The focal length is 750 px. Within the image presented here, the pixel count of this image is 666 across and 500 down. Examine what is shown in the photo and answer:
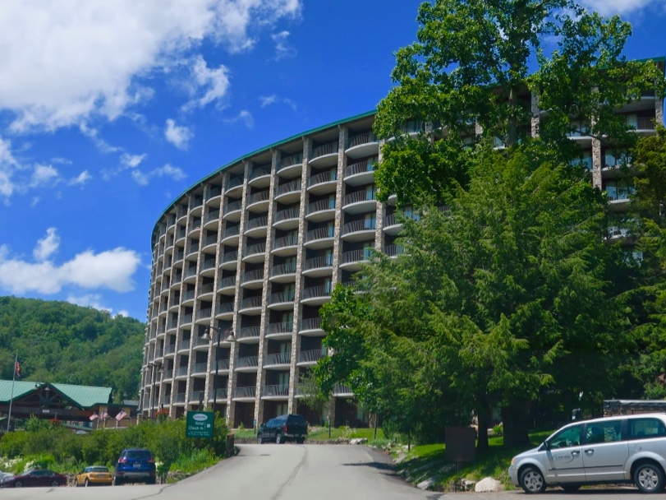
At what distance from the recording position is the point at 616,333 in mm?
23993

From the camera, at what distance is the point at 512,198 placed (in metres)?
24.3

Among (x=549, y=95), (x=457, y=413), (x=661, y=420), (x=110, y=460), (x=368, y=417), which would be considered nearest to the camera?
(x=661, y=420)

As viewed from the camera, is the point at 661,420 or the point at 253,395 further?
the point at 253,395

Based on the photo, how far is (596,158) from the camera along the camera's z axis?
51549 mm

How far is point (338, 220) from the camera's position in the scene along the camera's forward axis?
6207 centimetres

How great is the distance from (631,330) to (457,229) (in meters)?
6.75

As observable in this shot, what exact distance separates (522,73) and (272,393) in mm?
39397

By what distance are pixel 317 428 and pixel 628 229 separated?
31538mm

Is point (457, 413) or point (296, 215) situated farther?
point (296, 215)

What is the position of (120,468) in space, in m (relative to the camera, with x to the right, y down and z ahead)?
(-8.76, 8.98, 30.84)

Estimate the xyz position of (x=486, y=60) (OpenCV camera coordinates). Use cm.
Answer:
(652, -804, 3190)

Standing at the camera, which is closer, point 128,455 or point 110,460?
point 128,455

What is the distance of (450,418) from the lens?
2380 centimetres

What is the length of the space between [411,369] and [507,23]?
16.4 meters

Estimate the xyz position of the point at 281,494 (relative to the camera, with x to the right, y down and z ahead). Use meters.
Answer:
(-1.28, 6.02, 18.46)

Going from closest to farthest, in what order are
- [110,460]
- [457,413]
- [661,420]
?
[661,420]
[457,413]
[110,460]

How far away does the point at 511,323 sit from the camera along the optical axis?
71.2ft

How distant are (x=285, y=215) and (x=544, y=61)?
38.4 metres

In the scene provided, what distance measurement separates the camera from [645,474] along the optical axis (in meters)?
15.6

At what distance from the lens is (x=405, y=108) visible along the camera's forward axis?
103ft

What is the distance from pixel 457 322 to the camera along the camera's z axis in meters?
21.7

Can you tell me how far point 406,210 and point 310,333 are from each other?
41.9 feet
